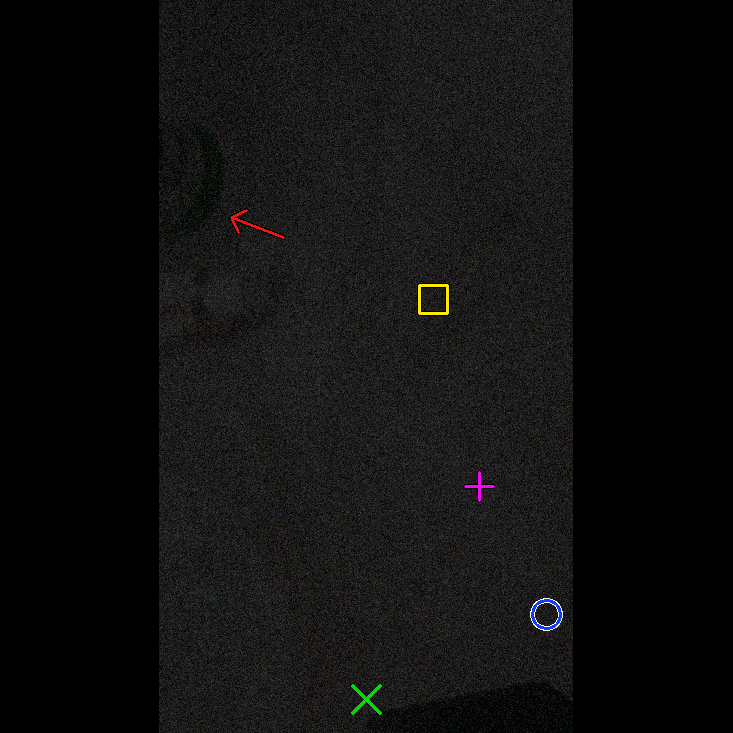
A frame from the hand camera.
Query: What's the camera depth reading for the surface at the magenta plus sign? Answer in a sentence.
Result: The surface at the magenta plus sign appears at a camera distance of 20.4 cm.
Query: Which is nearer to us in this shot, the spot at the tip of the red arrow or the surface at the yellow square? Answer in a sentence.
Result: Of the surface at the yellow square and the spot at the tip of the red arrow, the one nearer the lens is the surface at the yellow square.
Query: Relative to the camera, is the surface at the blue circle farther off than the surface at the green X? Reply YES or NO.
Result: NO.
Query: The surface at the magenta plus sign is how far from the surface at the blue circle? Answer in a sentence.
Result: The 3D distance between the surface at the blue circle and the surface at the magenta plus sign comes to 3.6 cm.
